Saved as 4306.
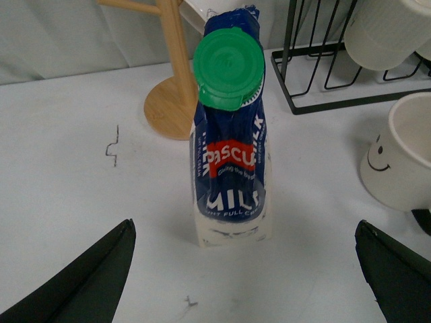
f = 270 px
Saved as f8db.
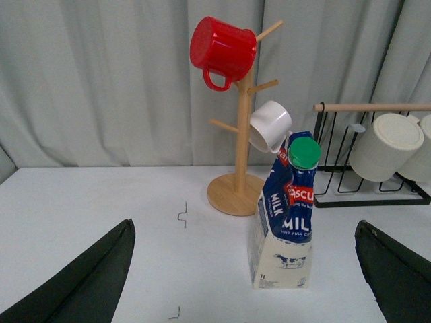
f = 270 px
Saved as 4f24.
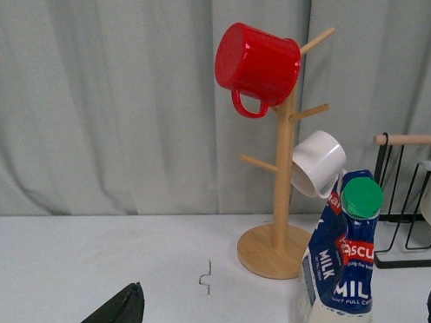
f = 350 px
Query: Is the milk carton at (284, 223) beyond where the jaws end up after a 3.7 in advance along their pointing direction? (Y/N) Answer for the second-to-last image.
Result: Y
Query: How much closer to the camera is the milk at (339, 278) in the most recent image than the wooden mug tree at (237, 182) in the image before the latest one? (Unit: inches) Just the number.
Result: 9.0
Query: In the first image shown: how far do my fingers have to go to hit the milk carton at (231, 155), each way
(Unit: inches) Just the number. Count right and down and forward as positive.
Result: [0.0, -0.3, 1.6]
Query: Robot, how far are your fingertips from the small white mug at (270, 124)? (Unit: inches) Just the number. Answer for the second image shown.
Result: 14.3
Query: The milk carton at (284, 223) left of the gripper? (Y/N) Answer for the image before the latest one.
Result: N
